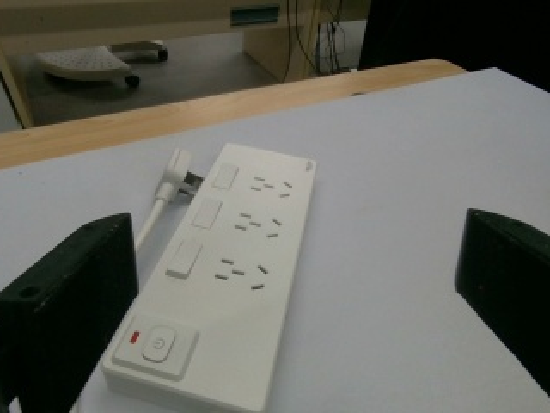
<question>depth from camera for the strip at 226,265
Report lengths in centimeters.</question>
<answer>24</answer>
